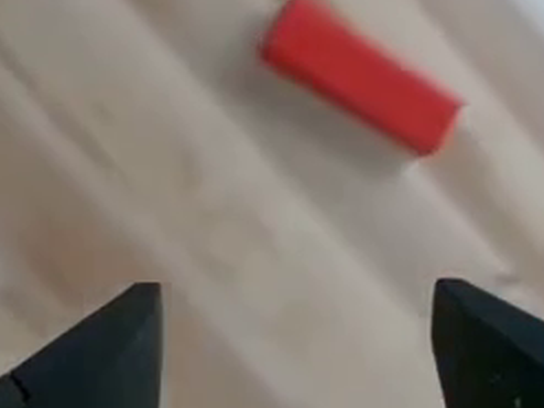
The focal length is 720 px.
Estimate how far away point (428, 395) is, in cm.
29.5
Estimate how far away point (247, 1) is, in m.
0.282
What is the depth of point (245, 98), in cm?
28.1
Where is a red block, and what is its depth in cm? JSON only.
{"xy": [360, 69], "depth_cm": 27.0}
